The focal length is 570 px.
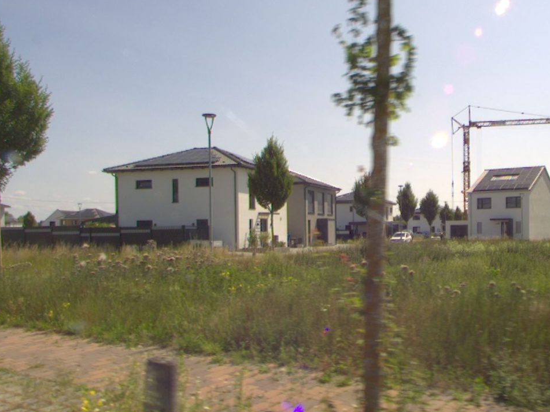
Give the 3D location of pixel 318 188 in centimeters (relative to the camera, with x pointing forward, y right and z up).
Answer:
(6004, 472, 178)

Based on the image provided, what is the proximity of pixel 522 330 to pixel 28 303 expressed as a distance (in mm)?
8266

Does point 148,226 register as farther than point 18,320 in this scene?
Yes

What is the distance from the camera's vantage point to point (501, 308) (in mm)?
5510

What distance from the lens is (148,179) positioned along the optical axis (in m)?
46.3

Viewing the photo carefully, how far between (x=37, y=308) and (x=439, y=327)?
7129 mm

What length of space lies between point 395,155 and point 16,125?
44.9 feet

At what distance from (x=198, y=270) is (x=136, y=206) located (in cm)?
3680

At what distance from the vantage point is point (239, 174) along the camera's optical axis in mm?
42863

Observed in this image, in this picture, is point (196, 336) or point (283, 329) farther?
point (196, 336)

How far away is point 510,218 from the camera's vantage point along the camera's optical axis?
6409cm

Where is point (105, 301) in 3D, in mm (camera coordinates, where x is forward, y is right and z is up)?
(9033, -2518, -1402)

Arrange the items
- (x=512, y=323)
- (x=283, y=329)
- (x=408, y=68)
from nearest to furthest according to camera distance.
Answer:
(x=408, y=68)
(x=512, y=323)
(x=283, y=329)

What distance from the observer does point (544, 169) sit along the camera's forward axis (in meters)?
67.8

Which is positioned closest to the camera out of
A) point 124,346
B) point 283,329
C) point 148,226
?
point 283,329

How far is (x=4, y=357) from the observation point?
735 centimetres

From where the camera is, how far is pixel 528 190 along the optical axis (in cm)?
6274

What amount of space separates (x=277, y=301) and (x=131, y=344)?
193 centimetres

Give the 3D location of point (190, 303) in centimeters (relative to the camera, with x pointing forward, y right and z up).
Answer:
(770, -109, -124)

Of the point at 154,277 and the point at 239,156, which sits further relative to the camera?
the point at 239,156

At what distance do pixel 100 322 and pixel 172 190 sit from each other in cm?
3689

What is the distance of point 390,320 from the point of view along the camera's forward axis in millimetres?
6101

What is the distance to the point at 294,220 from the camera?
185ft
